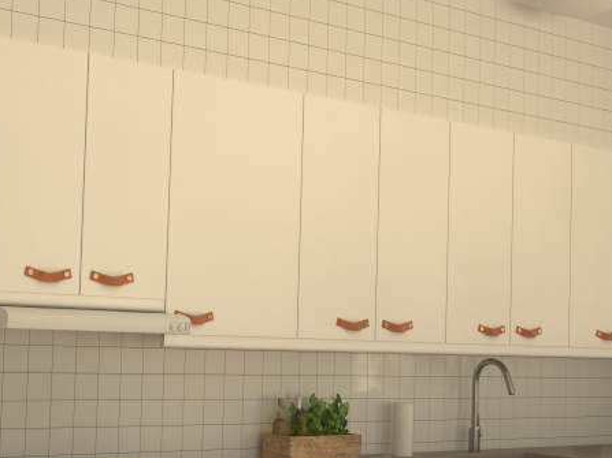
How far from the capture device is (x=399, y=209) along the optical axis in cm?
488

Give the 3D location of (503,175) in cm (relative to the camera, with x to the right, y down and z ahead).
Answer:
(83, -23, 532)

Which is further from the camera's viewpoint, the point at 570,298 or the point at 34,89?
the point at 570,298

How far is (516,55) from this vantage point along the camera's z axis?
5.43 meters

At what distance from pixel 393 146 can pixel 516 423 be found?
1.69 meters

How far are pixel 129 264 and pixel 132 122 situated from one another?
1.57 feet

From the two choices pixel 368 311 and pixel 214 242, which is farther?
pixel 368 311

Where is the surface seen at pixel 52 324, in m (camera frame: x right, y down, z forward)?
(-0.77, 0.29, 3.63)

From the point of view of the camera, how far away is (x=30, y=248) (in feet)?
12.4

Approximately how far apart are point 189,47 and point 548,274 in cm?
210

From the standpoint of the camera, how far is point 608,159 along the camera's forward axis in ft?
19.1

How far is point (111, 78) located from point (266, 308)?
102cm

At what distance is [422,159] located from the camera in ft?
16.4

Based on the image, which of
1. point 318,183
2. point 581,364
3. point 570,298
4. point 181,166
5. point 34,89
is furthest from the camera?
point 581,364

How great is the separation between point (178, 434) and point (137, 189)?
3.36 feet

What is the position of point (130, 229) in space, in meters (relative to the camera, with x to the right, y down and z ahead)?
(-0.58, 0.00, 4.02)

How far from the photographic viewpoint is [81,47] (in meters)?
3.94

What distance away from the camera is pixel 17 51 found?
3770 millimetres

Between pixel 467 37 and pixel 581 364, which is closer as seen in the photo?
pixel 467 37

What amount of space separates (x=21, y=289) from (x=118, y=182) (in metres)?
0.51

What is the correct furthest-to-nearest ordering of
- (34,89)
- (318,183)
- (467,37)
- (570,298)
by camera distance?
(570,298) > (467,37) > (318,183) > (34,89)

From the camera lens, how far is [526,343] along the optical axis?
17.6 feet

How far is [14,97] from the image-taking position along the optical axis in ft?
12.3
